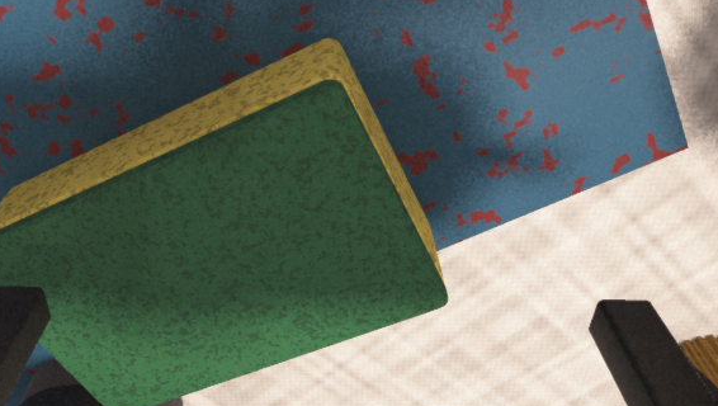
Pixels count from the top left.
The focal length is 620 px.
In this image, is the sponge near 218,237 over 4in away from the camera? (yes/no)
yes
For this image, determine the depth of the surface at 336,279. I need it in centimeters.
16.1cm
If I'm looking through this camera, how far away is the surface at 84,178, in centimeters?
15.4cm
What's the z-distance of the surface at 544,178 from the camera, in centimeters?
18.7cm
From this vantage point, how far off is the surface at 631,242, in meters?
0.204m
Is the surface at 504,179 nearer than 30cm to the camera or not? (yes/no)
yes
